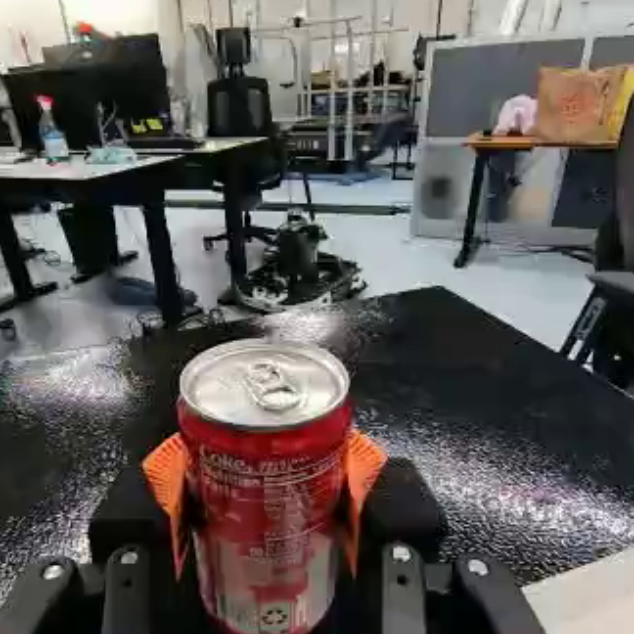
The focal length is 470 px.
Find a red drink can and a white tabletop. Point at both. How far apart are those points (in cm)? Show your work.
Red drink can: pixel (271, 503), depth ≈ 14.7 cm
White tabletop: pixel (81, 169), depth ≈ 159.6 cm
Offset in the image plane ≈ 97.0 cm
Depth offset = 159.6 - 14.7 = 144.9 cm
Total distance = sqrt(offset in the image plane^2 + depth offset^2) = sqrt(97.0^2 + 144.9^2) = 174.4 cm
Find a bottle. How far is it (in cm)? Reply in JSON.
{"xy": [49, 130], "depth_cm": 182.1}
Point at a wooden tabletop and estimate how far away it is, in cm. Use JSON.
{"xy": [503, 141], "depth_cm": 249.6}
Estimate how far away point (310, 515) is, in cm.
15.3
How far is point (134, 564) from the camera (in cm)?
12.1
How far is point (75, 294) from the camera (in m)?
2.772
